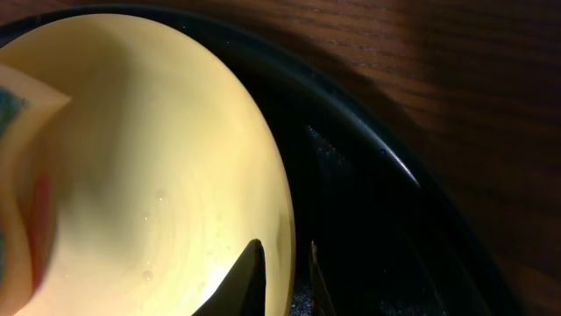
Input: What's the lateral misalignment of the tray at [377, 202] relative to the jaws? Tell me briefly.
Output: 1.5in right or so.
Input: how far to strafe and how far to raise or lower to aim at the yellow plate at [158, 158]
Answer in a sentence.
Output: Shift it 2.1in left and 0.7in up.
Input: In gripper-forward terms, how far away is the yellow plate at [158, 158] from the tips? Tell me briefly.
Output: Roughly 1.8in.
